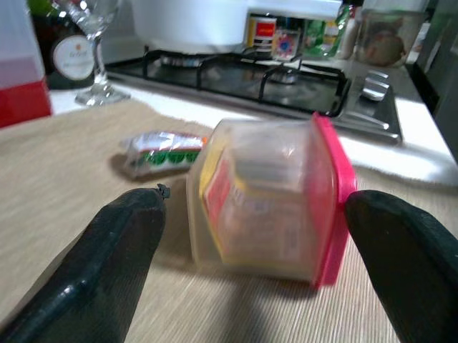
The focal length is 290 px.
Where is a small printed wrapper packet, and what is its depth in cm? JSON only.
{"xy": [162, 149], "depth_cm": 21.2}
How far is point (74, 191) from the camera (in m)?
0.195
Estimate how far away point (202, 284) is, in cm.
14.0
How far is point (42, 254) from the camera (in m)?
0.147
